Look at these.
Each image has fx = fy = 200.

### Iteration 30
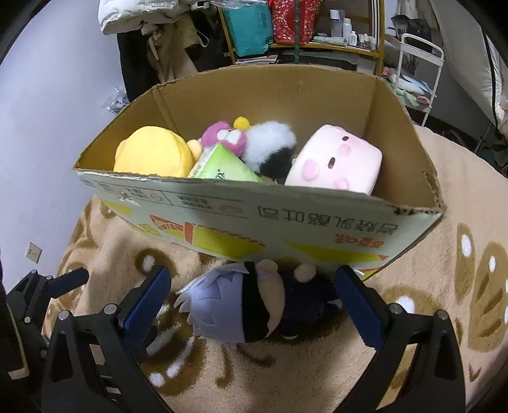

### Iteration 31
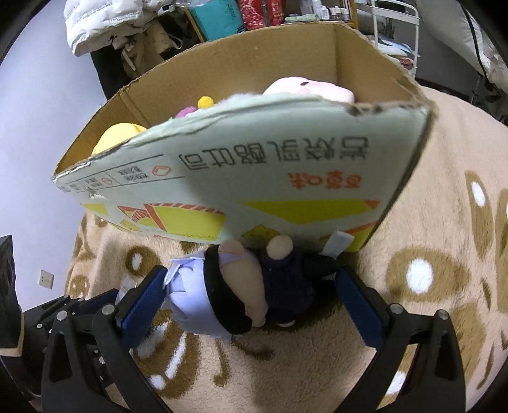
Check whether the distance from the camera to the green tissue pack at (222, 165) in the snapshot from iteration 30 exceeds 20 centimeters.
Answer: No.
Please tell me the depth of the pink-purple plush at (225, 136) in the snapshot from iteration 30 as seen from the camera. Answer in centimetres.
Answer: 17.5
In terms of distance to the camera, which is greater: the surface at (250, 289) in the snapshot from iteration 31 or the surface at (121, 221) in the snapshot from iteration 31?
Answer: surface at (121, 221) in the snapshot from iteration 31
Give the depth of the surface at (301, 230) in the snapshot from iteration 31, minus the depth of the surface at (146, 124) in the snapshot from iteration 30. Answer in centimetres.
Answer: -9.2
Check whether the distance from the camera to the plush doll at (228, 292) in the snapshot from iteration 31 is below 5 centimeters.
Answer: No.
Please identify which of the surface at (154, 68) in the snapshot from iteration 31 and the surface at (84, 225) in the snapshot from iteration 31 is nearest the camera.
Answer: surface at (154, 68) in the snapshot from iteration 31
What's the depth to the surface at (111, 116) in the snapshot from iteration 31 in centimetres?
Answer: 16.1
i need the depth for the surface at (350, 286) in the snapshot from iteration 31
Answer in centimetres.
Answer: 8.5
